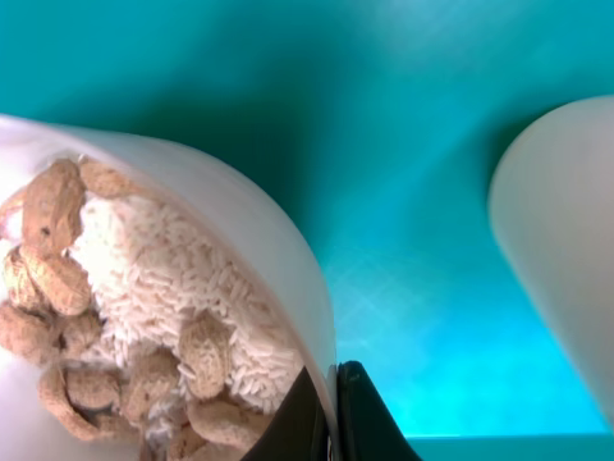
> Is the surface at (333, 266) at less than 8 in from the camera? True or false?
true
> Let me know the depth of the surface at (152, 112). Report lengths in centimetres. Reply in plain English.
The camera is separated from the surface at (152, 112) by 13.1 cm.
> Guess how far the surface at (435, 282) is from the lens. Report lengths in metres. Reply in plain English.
The surface at (435, 282) appears at a camera distance of 0.147 m.
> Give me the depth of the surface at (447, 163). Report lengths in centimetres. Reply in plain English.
The z-distance from the camera to the surface at (447, 163) is 13.1 cm.
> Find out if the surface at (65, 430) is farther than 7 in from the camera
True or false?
false
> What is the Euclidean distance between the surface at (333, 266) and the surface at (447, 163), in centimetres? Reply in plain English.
The segment joining the surface at (333, 266) and the surface at (447, 163) has a length of 5.2 cm.
